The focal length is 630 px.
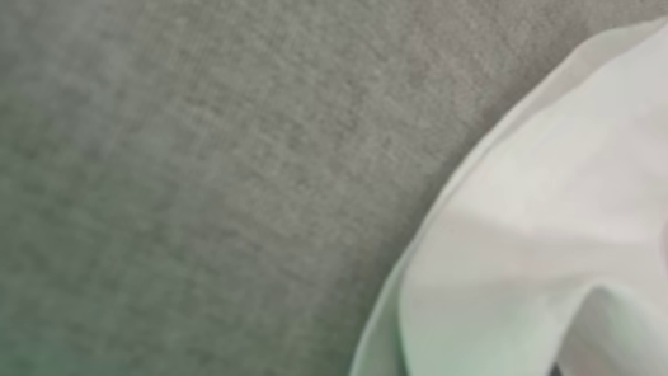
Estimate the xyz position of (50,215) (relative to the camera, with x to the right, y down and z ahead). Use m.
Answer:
(-0.025, 0.002, 0.063)

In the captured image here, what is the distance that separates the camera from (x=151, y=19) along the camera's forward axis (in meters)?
0.068

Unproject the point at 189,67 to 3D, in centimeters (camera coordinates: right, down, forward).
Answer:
(-1.4, -1.3, 7.1)

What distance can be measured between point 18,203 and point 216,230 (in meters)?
0.018

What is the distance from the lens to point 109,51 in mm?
66

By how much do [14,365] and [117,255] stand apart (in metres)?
0.012

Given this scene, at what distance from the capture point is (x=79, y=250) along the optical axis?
0.212ft

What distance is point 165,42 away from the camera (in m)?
0.069

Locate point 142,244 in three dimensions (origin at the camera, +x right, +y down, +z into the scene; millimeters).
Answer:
(-18, 6, 68)

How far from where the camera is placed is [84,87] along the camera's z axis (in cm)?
6.5

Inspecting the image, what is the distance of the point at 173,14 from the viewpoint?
0.070m

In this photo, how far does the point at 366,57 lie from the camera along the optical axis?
0.281ft

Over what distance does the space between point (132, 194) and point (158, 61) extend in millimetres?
14

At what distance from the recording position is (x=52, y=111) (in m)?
0.063

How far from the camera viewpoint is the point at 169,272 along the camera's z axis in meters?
0.069
